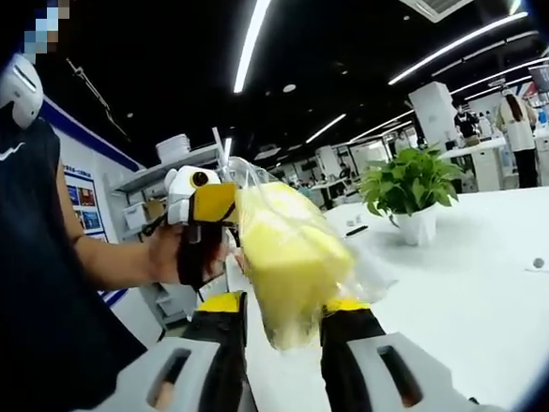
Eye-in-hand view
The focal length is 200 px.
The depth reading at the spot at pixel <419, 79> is 3139mm.
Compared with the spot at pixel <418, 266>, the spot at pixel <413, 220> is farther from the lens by 72mm.
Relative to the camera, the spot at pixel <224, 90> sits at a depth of 2769mm.
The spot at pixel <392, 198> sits 537mm from the camera.
